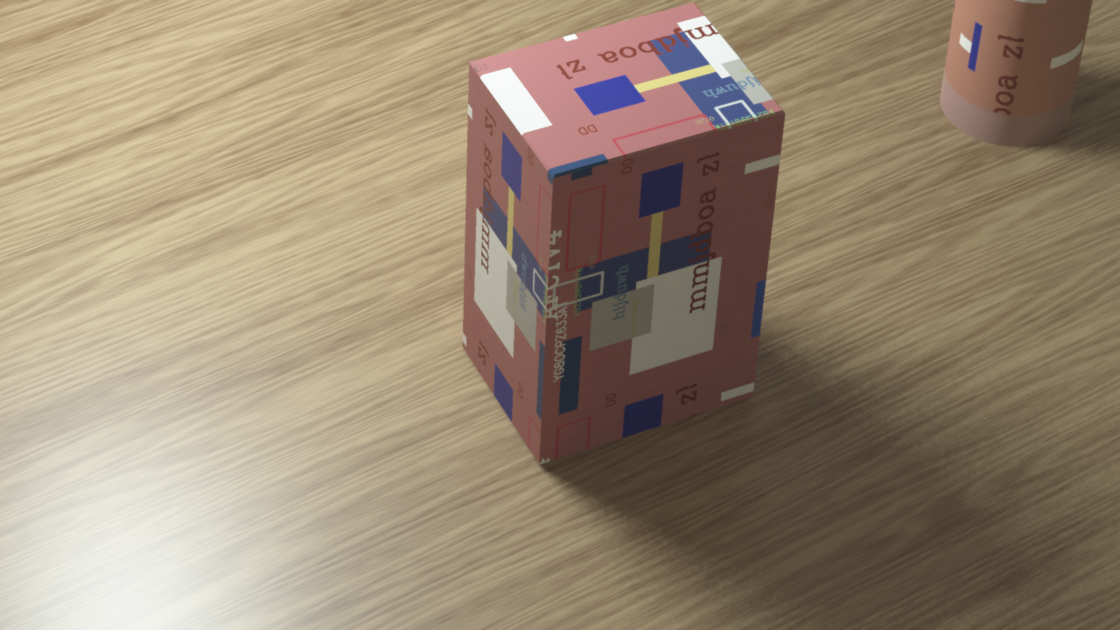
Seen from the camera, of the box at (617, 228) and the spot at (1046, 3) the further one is the spot at (1046, 3).
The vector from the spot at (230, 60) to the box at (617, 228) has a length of 264 millimeters.
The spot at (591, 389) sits 990 millimeters from the camera.
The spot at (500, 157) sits 956 millimeters from the camera.
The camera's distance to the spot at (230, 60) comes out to 1155 millimeters.
